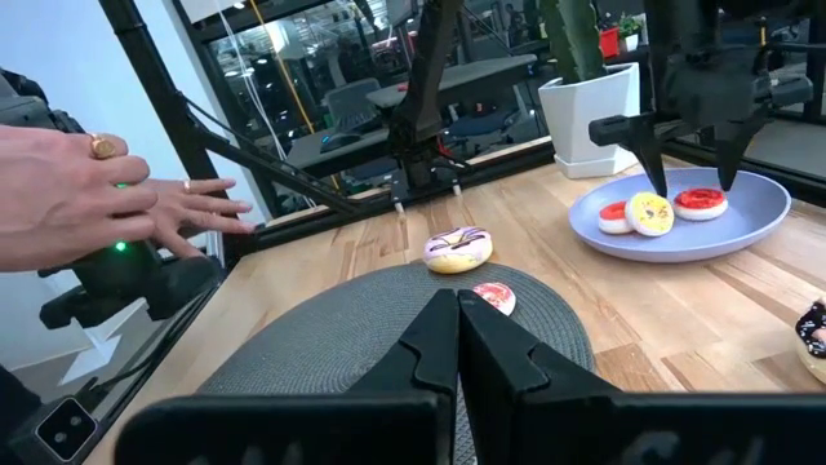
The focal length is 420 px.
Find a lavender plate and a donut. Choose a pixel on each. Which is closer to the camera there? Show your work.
Lavender plate: pixel (736, 233), depth ≈ 38.8 cm
Donut: pixel (460, 247), depth ≈ 47.4 cm
Compare the depths: 38.8 < 47.4
Closer: lavender plate
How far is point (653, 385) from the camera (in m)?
0.276
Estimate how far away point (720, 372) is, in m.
0.269
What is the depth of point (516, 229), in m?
0.546
